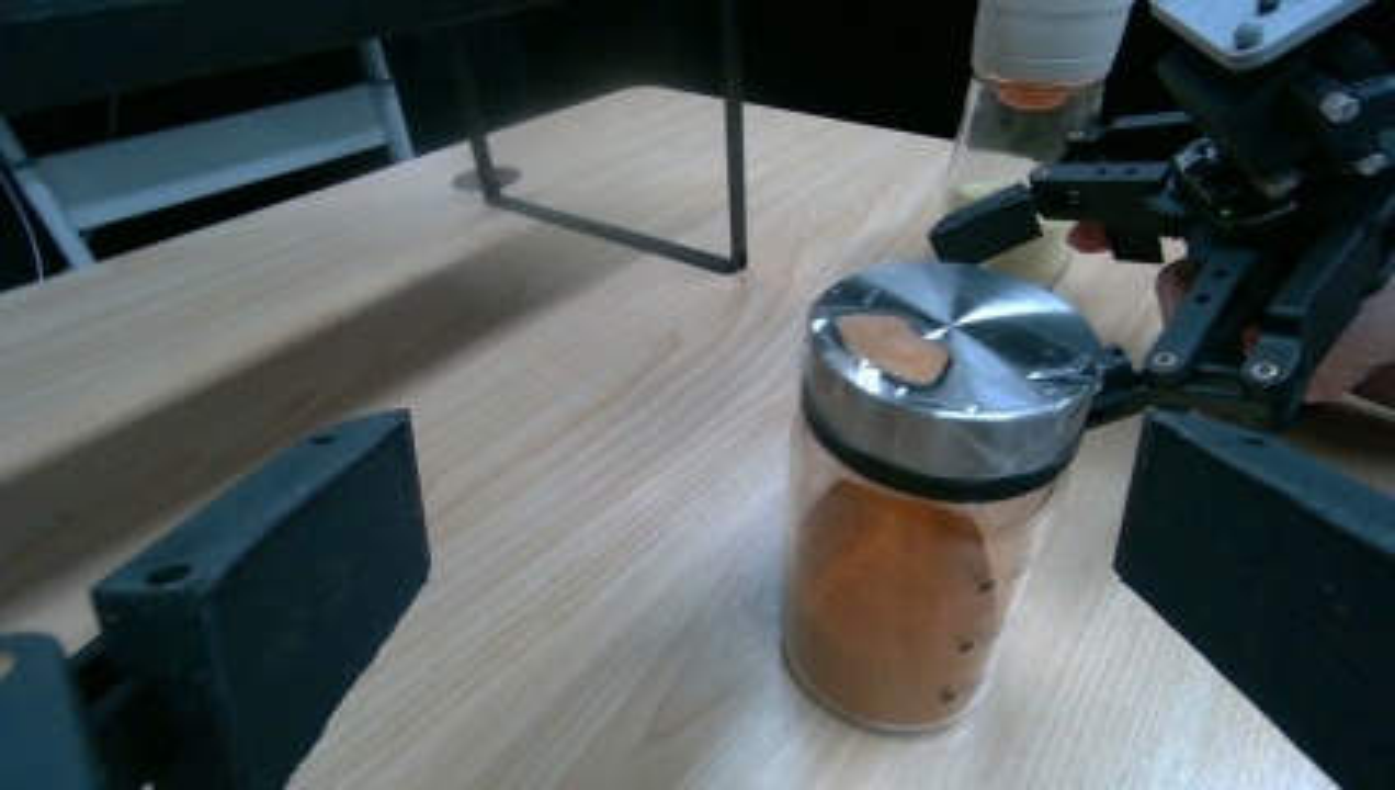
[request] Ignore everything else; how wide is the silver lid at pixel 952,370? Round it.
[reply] 5 cm
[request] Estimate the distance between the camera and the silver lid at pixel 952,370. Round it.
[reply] 13 cm
